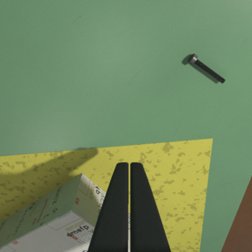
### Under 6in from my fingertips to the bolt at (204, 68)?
Yes

